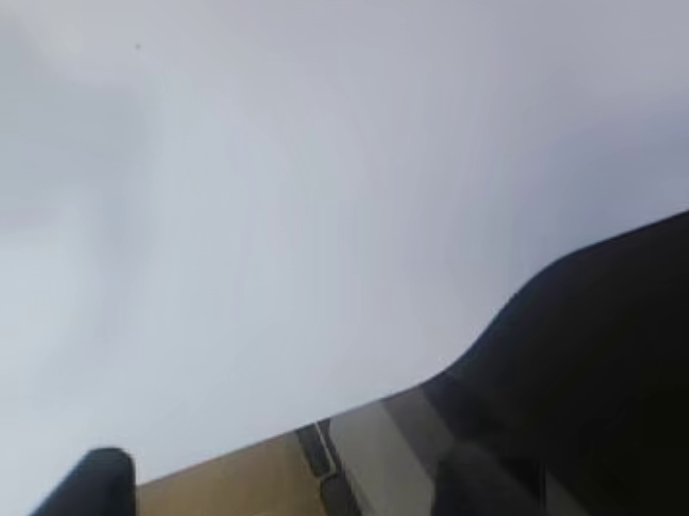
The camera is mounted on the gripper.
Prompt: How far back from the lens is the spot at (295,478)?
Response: 121.2 cm

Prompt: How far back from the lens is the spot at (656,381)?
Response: 52.1 cm

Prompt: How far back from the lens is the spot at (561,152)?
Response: 29.8 cm

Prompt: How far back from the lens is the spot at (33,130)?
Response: 27.5 cm

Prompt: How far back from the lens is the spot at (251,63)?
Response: 28.0 cm

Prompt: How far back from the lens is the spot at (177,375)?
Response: 29.5 cm

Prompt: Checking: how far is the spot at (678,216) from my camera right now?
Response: 31.0 cm

